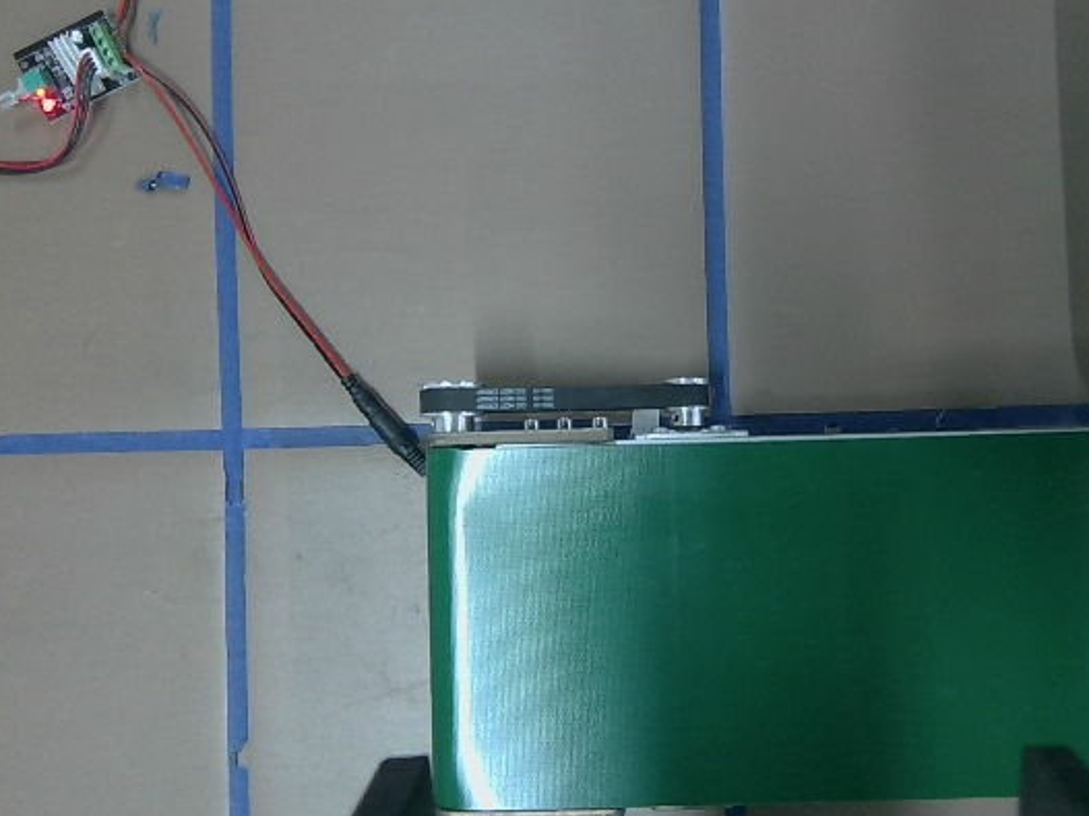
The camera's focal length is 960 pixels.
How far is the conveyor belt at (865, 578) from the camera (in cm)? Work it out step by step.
Actual size ~ 14.6 cm
Edge pixels: (862, 438), (872, 798)
Size in the image = sqrt((872 - 862)**2 + (798 - 438)**2) = 360 px
Depth = focal length * actual size / size in the image = 960 * 14.6 / 360 = 38.9 cm
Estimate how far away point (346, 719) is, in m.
0.47
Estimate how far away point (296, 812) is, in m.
0.47
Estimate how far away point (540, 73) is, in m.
0.47
